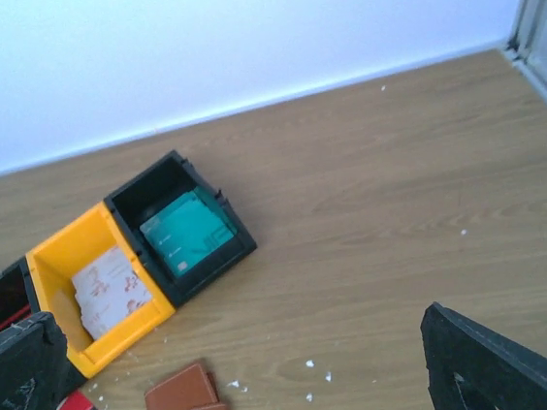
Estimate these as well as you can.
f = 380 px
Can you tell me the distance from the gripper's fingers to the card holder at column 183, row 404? 338 millimeters
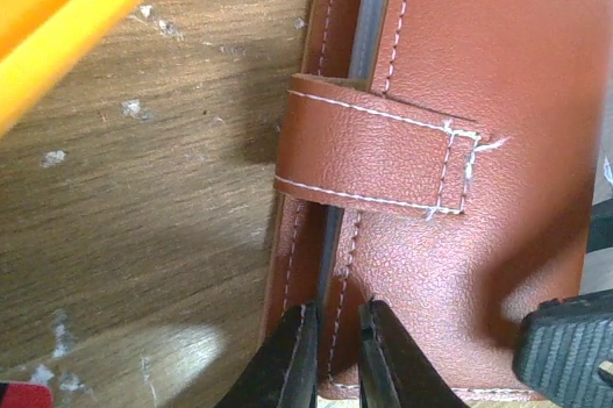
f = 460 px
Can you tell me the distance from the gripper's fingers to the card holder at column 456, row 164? 43 millimeters
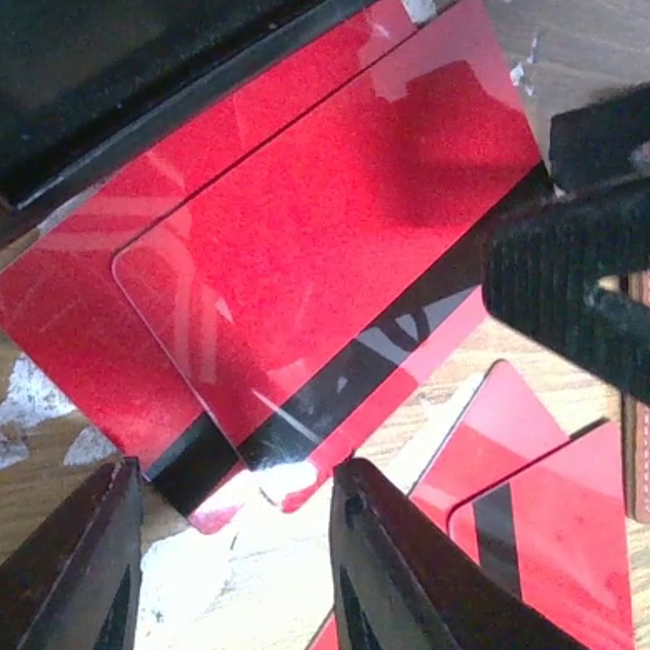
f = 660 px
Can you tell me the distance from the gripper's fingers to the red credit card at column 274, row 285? 34 millimeters
